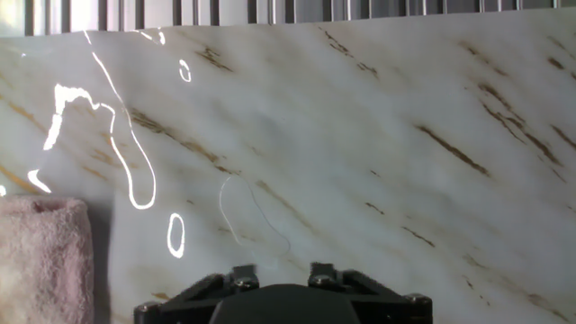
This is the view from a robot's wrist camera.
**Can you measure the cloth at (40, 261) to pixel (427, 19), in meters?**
0.45

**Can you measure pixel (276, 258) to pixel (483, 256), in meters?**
0.21

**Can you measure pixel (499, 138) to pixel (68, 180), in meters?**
0.45

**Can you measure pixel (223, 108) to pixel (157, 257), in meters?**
0.17

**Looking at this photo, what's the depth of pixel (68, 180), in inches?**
17

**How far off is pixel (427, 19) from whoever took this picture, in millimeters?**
426

